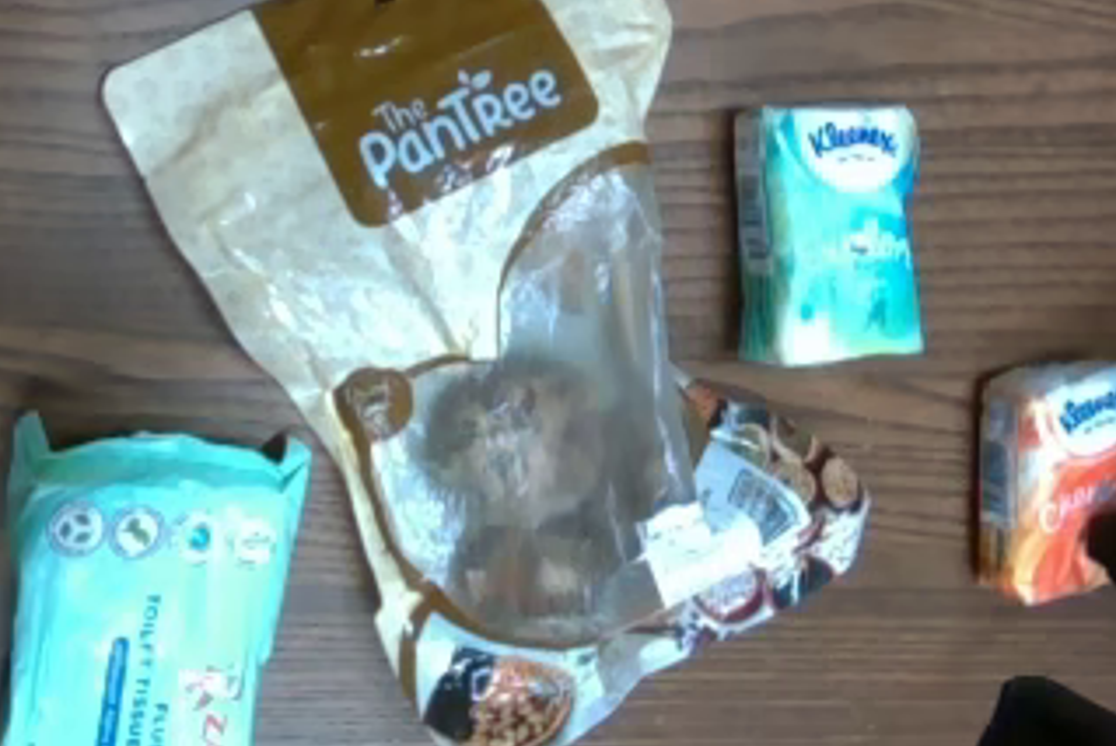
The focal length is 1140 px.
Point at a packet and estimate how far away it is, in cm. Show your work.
Pixel: (155, 516)
Edge pixels: (15, 650), (257, 685)
Apparent span = sqrt((257 - 15)**2 + (685 - 650)**2) = 245 px
True span ~ 6.4 cm
Distance = focal length * true span / apparent span = 1140 * 6.4 / 245 = 29.8 cm
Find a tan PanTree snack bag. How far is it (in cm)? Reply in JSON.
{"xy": [386, 141], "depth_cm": 28.5}
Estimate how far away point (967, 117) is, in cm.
37.0
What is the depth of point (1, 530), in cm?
30.4
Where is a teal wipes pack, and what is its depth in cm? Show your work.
Pixel: (823, 159)
Edge pixels: (826, 106), (831, 362)
Apparent span = sqrt((831 - 826)**2 + (362 - 106)**2) = 256 px
True span ~ 7.3 cm
Distance = focal length * true span / apparent span = 1140 * 7.3 / 256 = 32.5 cm
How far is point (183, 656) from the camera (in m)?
0.30
